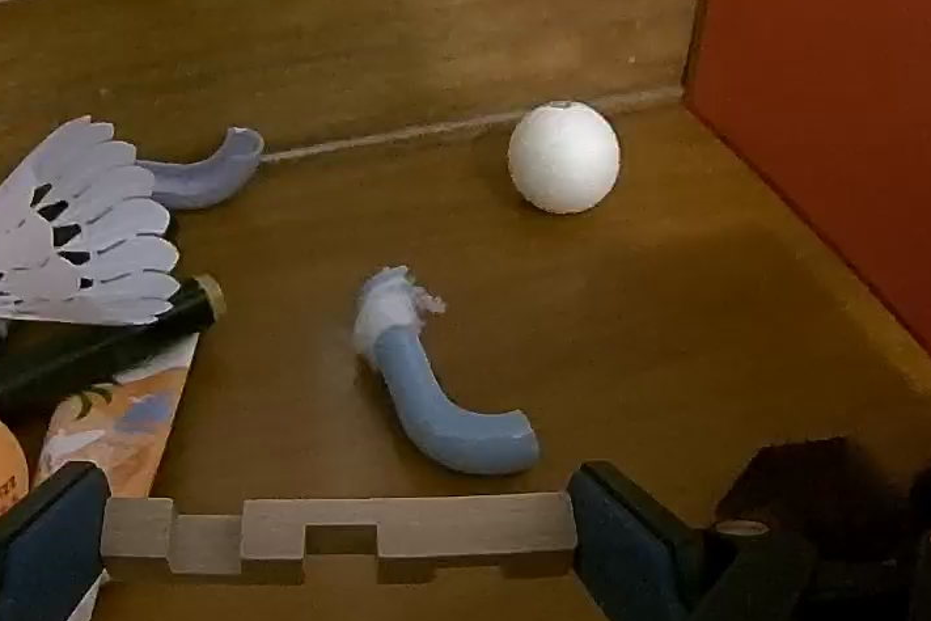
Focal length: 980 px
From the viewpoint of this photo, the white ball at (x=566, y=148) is 331 mm away.
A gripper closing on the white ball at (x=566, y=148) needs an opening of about 40 mm.
